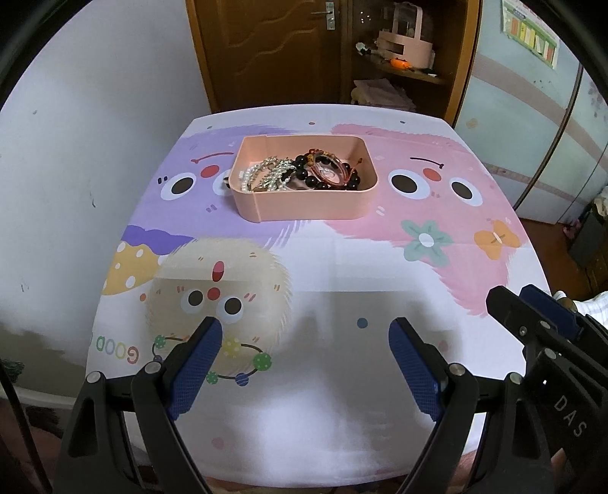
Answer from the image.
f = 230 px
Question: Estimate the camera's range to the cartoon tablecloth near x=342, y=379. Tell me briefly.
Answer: Looks like 7.4 inches.

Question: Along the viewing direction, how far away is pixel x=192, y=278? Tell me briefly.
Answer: It's 9.7 inches away.

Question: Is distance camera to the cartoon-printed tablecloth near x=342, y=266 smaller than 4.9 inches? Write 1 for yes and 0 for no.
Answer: 0

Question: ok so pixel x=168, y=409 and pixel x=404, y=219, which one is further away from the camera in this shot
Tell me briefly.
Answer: Pixel x=404, y=219 is further.

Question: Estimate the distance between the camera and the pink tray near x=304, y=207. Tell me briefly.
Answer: It's about 10.4 inches away.

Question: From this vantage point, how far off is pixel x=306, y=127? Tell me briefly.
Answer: Estimated at 16.2 inches.

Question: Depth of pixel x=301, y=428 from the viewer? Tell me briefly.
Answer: It's roughly 6.5 inches from the lens.

